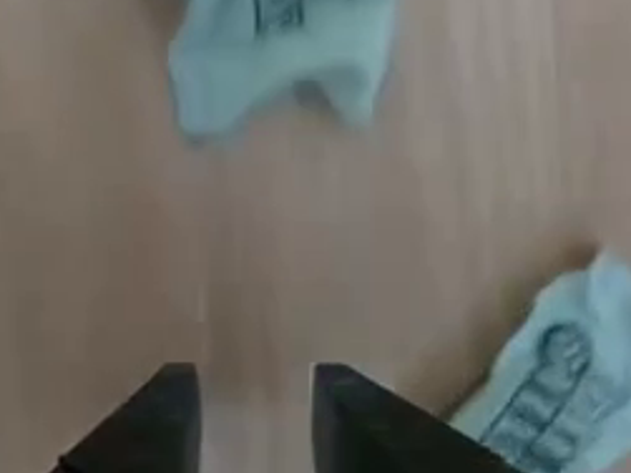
[request] Looking at this photo, what's the depth of the point at x=612, y=262? Roughly is fine.
[reply] roughly 13 cm
[request] Estimate the distance between the camera and the point at x=496, y=215. Roughly is fine.
[reply] roughly 13 cm
[request] For this image, determine the depth of the point at x=227, y=36. Roughly is fine.
[reply] roughly 10 cm
[request] Find the distance between the point at x=519, y=16 and the camera. Roughly is fine.
[reply] roughly 12 cm
[request] Estimate how far the point at x=471, y=245 lies from the point at x=519, y=16 in the physical scene. Roughly is fine.
[reply] roughly 3 cm
[request] Depth reading at the point at x=365, y=217? Roughly is fine.
[reply] roughly 12 cm
[request] Estimate the distance between the camera and the point at x=597, y=361. Roughly is fine.
[reply] roughly 13 cm
